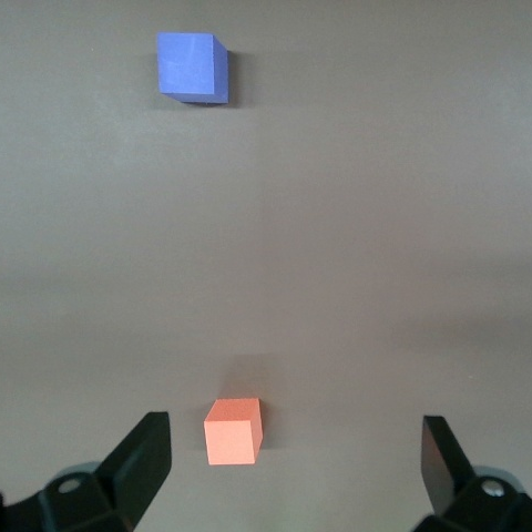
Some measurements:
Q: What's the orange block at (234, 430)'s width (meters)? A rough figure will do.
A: ~0.08 m
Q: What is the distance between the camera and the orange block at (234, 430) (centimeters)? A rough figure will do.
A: ~54 cm
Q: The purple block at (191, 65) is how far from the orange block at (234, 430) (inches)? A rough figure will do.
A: ~17 in
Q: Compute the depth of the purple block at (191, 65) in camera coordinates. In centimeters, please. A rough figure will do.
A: ~45 cm
